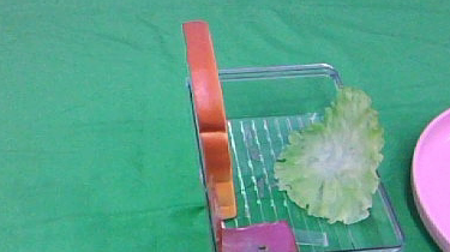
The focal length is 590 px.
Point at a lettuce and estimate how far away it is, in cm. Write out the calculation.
Location: (329, 160)
Edge pixels: (313, 215), (354, 89)
Size in the image = √((354 - 313)² + (215 - 89)²) = 133 px
True size ≈ 10.7 cm
Distance from the camera = focal length · true size / size in the image = 590 · 10.7 / 133 = 47.5 cm
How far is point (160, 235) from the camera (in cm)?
46.3
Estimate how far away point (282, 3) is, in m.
0.661
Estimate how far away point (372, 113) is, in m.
0.445
